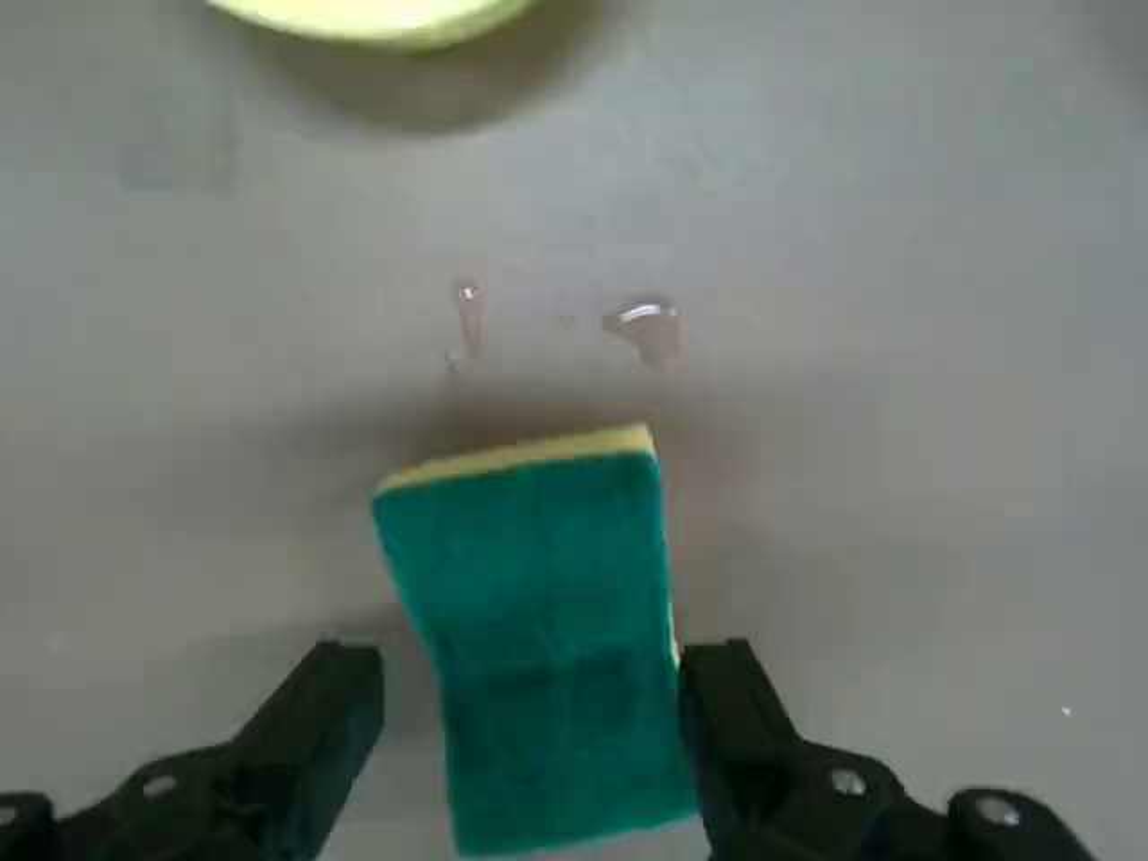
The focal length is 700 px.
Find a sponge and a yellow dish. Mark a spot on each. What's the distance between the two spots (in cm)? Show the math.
Sponge: at (524, 547), depth ≈ 15.9 cm
Yellow dish: at (427, 27), depth ≈ 15.0 cm
Difference across the image ≈ 11.6 cm
Depth difference = 15.9 - 15.0 = 0.9 cm
Total distance = √(difference across the image² + depth difference²) = √(11.6² + 0.9²) = 11.6 cm
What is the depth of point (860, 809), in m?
0.087
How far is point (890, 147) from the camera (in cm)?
17.3
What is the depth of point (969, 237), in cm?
17.8
